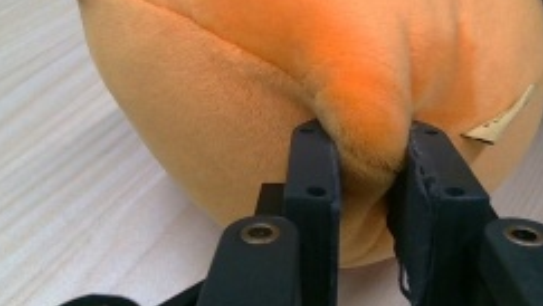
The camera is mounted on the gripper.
### Please tell me the depth of point x=79, y=83 as seen from the camera. Round it.
23 centimetres

### Any idea how far point x=320, y=59 is from point x=170, y=65? Round it.
3 centimetres

### Nearer to camera: point x=249, y=7, or point x=72, y=204?
Point x=249, y=7

### distance from camera to point x=320, y=59? Round it.
9 centimetres

### Guess how far point x=474, y=65 is from the lens. Round it.
10 centimetres

